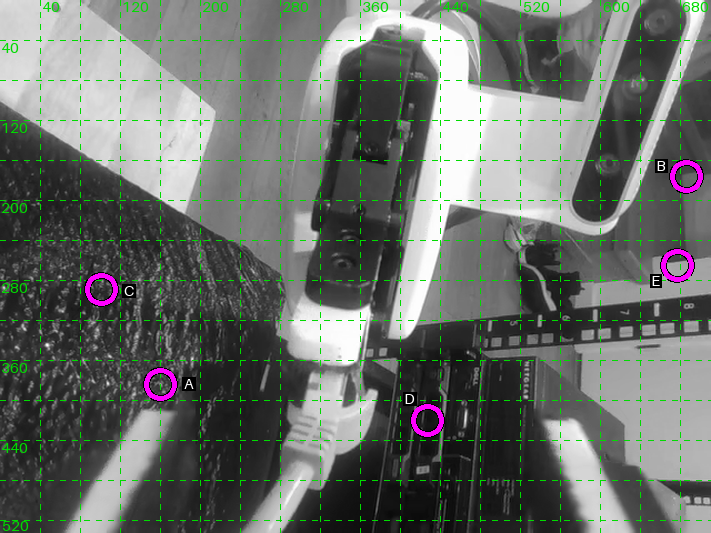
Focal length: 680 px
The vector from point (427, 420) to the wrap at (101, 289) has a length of 28 centimeters.
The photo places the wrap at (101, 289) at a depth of 48 centimeters.
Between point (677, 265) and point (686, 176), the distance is 86 centimeters.
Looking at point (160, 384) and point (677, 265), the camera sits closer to point (160, 384).
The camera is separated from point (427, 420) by 56 centimeters.
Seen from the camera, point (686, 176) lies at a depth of 411 centimeters.
